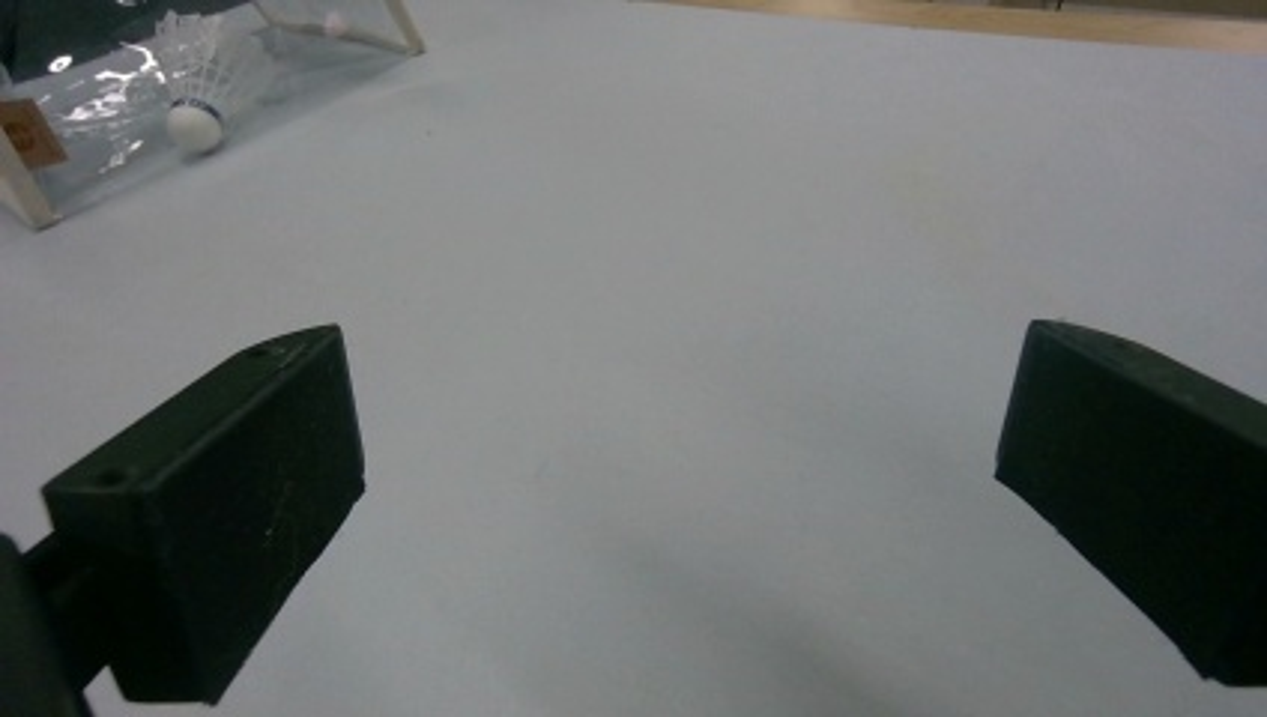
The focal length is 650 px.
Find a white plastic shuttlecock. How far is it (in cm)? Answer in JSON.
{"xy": [213, 64], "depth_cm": 38.1}
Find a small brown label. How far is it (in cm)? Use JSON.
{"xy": [37, 132], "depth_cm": 31.9}
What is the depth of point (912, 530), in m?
0.151
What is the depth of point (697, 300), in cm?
22.2
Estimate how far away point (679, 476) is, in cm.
17.1
